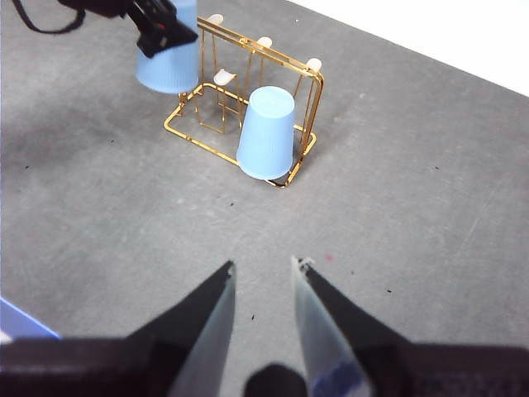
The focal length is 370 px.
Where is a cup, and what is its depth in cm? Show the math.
Location: (265, 157)
Opposite edges: (264, 179), (267, 86)
Apparent size = √((267 − 264)² + (179 − 86)²) = 93 px
Physical size ≈ 12.5 cm
Distance = focal length × physical size / apparent size = 370 × 12.5 / 93 = 49.7 cm
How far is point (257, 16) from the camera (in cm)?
78.3
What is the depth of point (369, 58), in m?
0.752
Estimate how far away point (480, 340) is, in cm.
47.8
